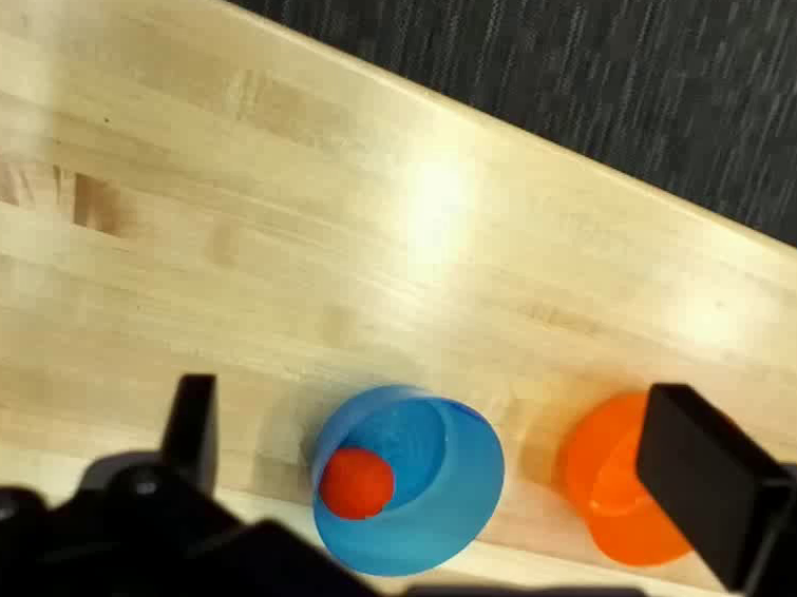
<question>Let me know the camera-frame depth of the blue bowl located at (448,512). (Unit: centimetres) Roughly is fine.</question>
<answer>Approx. 50 cm.</answer>
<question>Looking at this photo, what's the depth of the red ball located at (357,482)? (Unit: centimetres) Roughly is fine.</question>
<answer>Approx. 45 cm.</answer>
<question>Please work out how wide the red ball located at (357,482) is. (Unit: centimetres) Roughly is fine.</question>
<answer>Approx. 4 cm.</answer>
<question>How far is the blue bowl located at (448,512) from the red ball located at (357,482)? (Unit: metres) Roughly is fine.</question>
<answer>Approx. 0.08 m.</answer>
